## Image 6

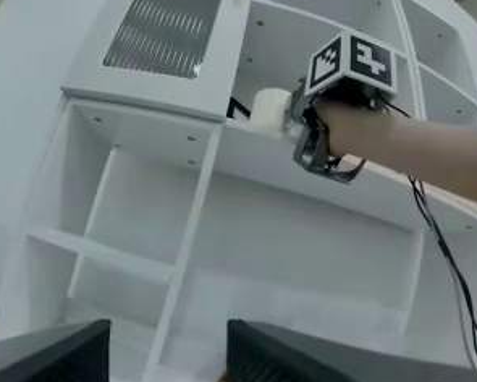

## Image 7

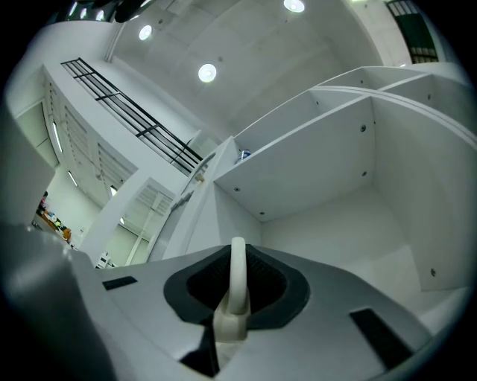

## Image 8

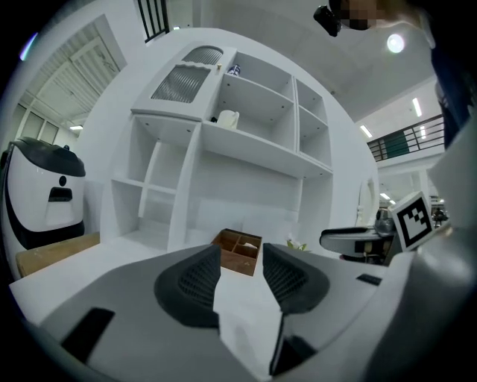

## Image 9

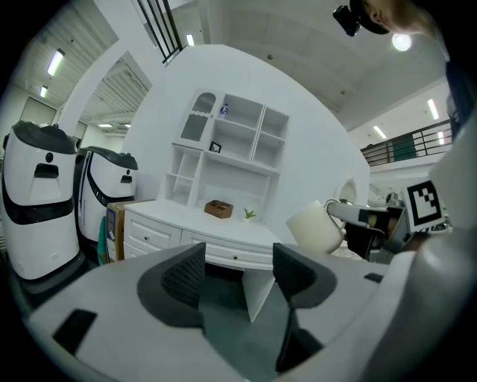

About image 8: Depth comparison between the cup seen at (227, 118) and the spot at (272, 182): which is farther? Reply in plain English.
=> The spot at (272, 182).
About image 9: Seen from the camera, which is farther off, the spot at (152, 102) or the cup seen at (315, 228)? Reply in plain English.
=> That's the spot at (152, 102).
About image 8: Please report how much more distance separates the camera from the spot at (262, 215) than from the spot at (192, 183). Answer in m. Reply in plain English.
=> About 0.215m further away.
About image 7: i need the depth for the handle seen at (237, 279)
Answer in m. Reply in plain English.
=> 0.081m.
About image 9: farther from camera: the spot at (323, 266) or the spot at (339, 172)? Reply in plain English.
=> The spot at (339, 172) is the more distant one.
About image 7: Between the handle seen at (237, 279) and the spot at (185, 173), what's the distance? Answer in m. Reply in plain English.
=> 2.460m or so.
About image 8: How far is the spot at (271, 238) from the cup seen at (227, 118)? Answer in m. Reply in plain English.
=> About 0.695m apart.
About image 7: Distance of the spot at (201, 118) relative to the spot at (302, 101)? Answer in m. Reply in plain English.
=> Just about 3.870m.
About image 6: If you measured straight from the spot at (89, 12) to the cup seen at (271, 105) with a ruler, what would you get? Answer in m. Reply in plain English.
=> That's roughly 0.969m.
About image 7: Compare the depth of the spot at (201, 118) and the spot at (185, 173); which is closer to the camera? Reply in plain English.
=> The nearer one is the spot at (185, 173).
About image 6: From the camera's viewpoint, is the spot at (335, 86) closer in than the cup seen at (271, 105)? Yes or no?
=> yes
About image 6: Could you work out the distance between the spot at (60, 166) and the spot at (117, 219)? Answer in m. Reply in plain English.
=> Looks like 0.268m.
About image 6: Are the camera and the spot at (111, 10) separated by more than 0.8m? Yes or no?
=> no
